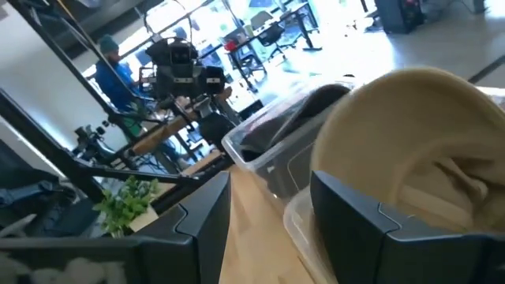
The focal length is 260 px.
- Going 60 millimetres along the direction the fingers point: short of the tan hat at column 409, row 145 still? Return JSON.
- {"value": true}
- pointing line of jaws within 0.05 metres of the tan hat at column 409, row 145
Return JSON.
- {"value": false}
